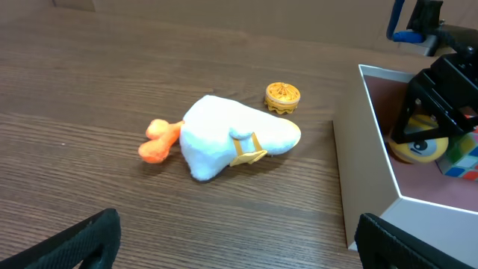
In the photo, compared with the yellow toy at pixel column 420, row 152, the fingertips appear lower.
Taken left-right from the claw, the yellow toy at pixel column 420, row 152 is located 8 in to the right.
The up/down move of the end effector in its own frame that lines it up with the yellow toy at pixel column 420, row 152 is 3 in down.
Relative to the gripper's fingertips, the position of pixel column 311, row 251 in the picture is lower.
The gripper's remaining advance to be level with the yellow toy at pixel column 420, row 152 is 7 in.
